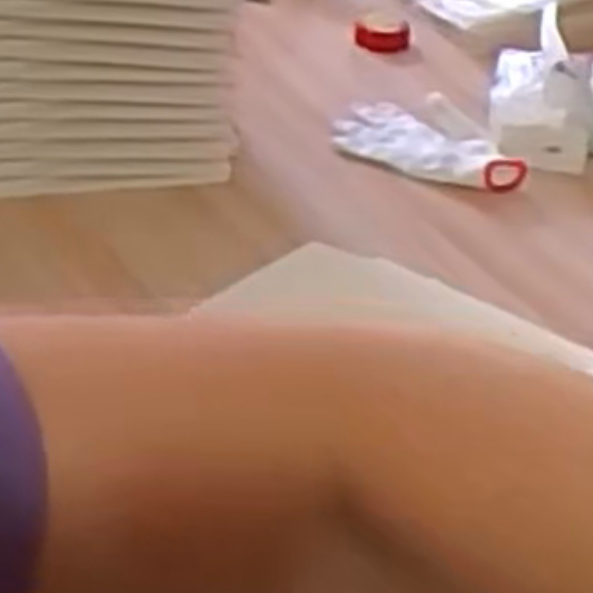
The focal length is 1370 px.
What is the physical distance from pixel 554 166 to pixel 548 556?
104.6 cm

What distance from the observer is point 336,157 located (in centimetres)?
132.2

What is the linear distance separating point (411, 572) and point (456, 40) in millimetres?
1232

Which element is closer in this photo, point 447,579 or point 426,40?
point 447,579

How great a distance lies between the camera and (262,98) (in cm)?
142.3

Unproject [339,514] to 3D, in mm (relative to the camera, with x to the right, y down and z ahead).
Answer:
(10, 51, 329)

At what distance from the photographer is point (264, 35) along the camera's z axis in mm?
1516

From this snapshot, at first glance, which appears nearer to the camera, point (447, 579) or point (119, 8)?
point (447, 579)

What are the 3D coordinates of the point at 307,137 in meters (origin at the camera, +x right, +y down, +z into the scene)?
(0.011, -0.156, 1.340)

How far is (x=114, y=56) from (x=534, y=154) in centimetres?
42.4

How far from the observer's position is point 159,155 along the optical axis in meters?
1.230

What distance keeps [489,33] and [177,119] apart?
42.7 cm

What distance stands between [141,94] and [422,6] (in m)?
0.495

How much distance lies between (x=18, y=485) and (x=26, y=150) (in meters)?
0.927

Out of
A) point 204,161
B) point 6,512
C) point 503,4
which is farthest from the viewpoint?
point 503,4

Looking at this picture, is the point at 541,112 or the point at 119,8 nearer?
the point at 119,8

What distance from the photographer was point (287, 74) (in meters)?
1.472

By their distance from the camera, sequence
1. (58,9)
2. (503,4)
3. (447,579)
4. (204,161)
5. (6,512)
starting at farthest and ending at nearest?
(503,4)
(204,161)
(58,9)
(447,579)
(6,512)

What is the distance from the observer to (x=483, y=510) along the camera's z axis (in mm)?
316

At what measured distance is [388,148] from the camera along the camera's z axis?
51.74 inches

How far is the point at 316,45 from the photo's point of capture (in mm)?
1513

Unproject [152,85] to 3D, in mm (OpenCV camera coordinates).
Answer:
(-126, -184, 1186)

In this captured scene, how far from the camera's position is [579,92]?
132.5 centimetres
